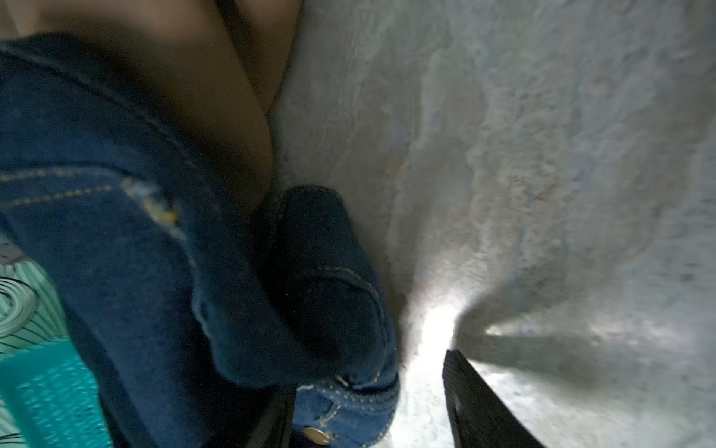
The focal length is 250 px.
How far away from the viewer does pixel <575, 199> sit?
0.07m
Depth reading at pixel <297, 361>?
0.07m
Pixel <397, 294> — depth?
0.10m
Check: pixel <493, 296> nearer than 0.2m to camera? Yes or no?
Yes
